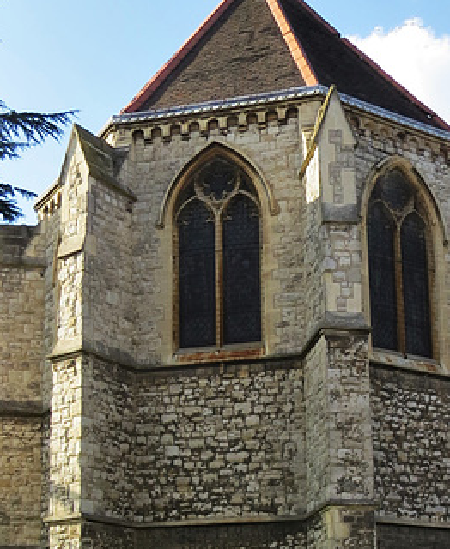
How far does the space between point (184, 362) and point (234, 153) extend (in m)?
3.87

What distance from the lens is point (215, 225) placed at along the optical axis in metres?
19.0

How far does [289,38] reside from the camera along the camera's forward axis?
2066 cm

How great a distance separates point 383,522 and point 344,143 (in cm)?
620

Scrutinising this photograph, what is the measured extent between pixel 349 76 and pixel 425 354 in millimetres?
5811

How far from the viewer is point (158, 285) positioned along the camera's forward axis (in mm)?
18812

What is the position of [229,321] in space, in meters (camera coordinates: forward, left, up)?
(18.53, -0.08, -0.83)

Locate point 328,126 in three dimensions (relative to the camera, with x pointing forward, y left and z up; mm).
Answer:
(17582, -1704, 2420)

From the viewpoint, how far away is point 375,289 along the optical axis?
18.7 meters

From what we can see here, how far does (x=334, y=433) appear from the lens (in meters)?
15.8

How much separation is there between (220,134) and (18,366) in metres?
5.81

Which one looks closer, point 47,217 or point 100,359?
point 100,359

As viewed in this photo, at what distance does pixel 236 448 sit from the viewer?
57.3ft

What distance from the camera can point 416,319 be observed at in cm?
1901

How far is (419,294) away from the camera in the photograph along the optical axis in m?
19.2

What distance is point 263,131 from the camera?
1902 centimetres

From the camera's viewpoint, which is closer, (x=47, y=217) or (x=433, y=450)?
(x=433, y=450)

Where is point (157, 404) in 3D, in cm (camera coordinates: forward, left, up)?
(1798, 116, -221)

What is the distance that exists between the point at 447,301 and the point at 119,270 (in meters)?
5.92

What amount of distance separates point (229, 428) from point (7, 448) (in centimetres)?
458

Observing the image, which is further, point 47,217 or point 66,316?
point 47,217
